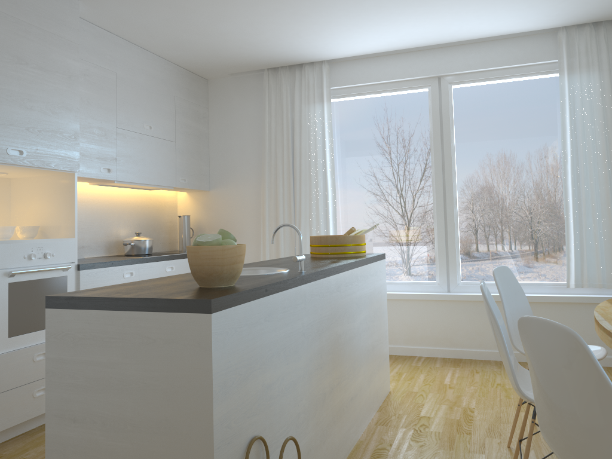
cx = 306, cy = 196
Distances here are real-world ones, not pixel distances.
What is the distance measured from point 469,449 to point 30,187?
3135 mm

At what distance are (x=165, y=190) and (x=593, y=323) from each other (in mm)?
4011

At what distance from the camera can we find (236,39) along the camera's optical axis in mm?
4344

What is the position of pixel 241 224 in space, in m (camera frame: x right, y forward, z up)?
(-0.64, 5.27, -0.28)

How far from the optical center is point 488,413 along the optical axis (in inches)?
125

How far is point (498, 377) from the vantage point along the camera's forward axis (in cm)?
391

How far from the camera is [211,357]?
4.81 ft

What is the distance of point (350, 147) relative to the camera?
5.02 m

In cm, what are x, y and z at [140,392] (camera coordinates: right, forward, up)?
(-48, 154, -57)

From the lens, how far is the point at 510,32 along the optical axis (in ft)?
14.3

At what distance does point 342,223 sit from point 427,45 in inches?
69.7

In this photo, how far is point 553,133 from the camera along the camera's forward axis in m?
4.42

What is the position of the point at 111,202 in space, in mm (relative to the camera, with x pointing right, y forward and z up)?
(-1690, 4594, -54)

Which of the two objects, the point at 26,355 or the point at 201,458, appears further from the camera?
the point at 26,355

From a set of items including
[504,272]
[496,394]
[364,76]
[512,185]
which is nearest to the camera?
[504,272]

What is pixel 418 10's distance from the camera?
3.86m

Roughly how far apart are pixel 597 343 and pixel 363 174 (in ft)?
7.76

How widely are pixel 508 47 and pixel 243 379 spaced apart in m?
3.89

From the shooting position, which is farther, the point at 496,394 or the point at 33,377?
the point at 496,394

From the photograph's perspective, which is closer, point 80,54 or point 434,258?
point 80,54

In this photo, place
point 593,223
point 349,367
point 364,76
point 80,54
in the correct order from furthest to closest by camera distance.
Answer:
1. point 364,76
2. point 593,223
3. point 80,54
4. point 349,367

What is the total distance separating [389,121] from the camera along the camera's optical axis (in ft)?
16.1

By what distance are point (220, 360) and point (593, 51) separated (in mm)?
4032
